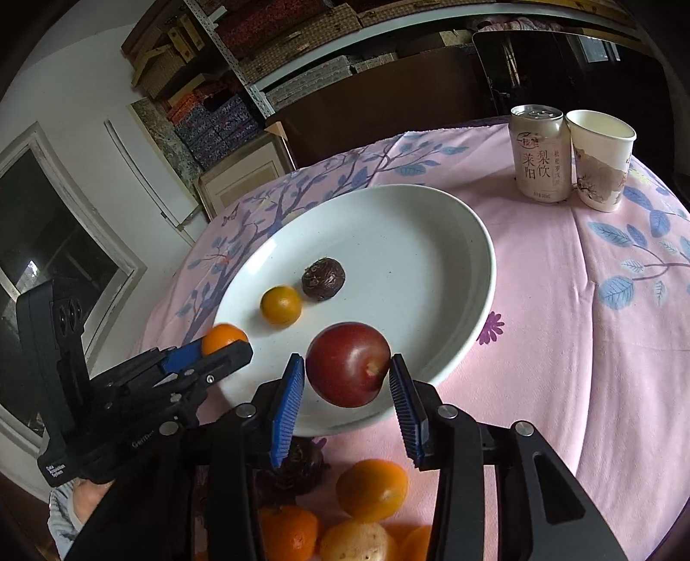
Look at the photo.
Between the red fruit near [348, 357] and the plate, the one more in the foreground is the red fruit.
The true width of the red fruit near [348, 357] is 0.037 m.
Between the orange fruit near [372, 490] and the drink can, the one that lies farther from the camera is the drink can.
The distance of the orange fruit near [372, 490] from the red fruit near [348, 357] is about 0.069 m.
